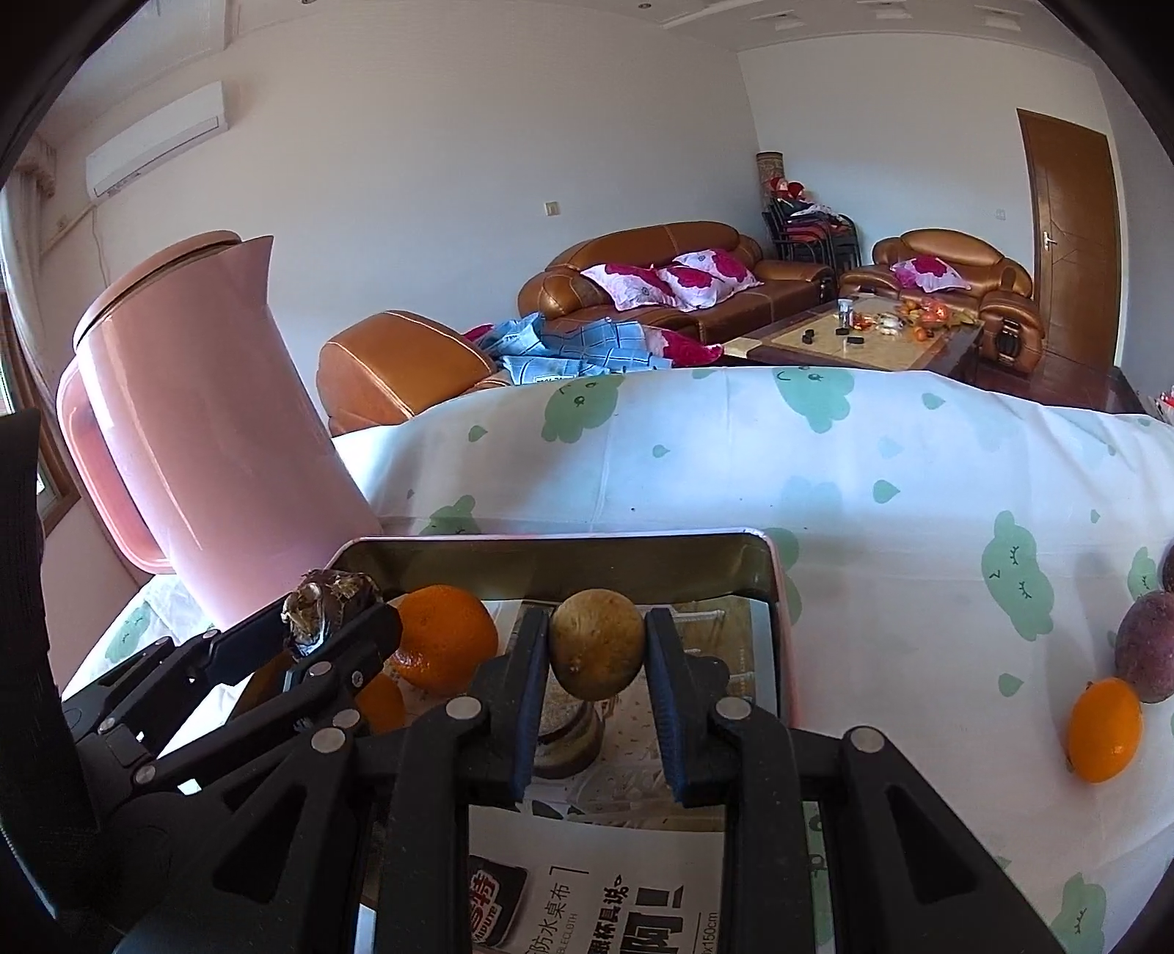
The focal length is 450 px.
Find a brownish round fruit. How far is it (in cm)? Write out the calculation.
Position in the image: (596, 627)
Endpoints: (596, 589), (596, 700)
Size in the image = 700 - 589 = 111 px
Real size ≈ 2.9 cm
Distance = focal length · real size / size in the image = 450 · 2.9 / 111 = 11.8 cm
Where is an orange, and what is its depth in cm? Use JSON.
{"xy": [450, 634], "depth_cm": 16.4}
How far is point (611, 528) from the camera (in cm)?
22.8
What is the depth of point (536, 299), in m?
2.29
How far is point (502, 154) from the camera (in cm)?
200.3
